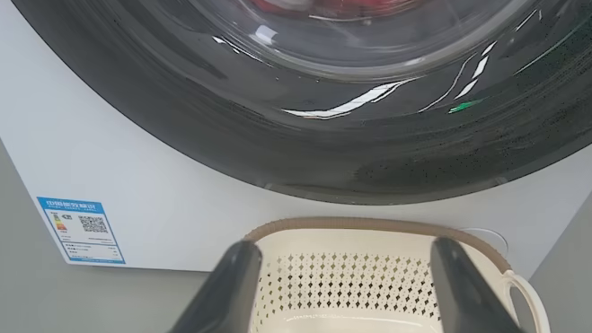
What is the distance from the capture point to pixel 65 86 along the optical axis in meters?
0.41

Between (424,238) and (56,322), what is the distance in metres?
0.41

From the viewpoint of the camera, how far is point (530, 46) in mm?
348

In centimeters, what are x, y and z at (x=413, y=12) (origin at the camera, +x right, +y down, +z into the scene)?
(10.4, -13.6, 39.0)

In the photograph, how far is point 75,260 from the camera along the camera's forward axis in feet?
1.79

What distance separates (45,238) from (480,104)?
531 mm

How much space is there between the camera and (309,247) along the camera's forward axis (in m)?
0.50

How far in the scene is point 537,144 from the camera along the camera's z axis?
0.35 metres

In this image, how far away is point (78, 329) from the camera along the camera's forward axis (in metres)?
0.48

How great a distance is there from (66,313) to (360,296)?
338 mm

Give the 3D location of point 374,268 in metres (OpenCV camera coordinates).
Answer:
(0.095, 0.124, 0.516)

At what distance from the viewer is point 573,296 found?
1.954ft

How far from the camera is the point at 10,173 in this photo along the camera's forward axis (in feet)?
2.09

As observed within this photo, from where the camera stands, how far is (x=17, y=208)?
0.60m

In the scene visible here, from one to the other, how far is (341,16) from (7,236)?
0.48 metres

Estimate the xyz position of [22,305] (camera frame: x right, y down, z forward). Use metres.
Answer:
(-0.302, 0.155, 0.497)

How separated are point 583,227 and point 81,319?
0.78m
